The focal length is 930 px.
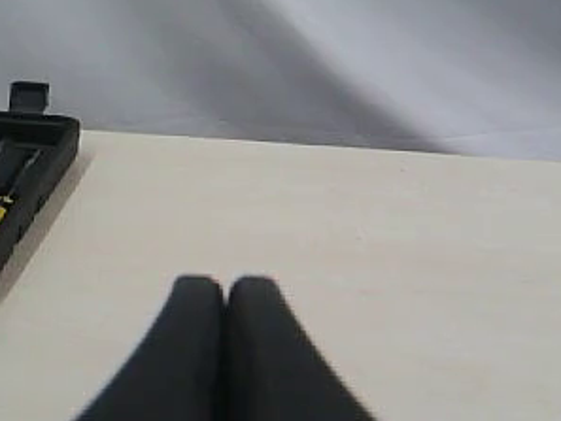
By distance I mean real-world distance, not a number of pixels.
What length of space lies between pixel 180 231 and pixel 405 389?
0.595 ft

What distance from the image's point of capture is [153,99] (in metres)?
1.26

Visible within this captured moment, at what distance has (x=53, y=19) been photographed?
1.20 metres

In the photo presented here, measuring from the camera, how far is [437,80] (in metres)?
1.20

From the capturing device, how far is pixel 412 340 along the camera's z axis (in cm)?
49.3

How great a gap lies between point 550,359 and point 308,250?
0.15m

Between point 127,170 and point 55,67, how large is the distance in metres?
0.65

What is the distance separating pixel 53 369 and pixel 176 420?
0.39 meters

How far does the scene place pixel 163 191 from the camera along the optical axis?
62.1 cm

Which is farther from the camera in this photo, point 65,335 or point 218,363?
point 65,335

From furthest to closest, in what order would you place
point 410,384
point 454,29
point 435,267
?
point 454,29 > point 435,267 > point 410,384

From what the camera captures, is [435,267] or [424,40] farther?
[424,40]

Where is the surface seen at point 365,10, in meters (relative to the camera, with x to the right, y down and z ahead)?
(0.108, -0.254, 1.176)

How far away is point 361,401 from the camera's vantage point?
0.45 meters

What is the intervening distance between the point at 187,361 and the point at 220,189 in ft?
1.76

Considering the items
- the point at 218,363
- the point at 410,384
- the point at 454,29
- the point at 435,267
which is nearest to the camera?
the point at 218,363

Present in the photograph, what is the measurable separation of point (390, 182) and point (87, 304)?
0.799 ft

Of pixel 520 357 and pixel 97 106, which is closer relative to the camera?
pixel 520 357

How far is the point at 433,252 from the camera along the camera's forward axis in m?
0.57

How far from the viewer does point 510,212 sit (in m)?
0.62

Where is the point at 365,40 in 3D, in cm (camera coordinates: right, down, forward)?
(10.9, -21.8, 118.9)

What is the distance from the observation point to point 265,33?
118.7 cm

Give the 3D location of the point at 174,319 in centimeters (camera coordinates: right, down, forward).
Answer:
(-1.2, 1.2, 10.4)
